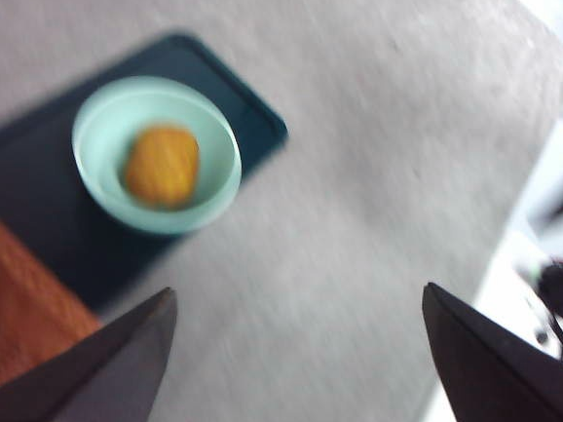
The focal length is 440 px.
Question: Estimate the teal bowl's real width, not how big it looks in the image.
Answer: About 12.1 cm.

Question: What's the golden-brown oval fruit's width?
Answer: I'd put it at 5.4 cm.

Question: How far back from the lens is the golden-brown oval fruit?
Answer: Roughly 34.9 cm from the viewpoint.

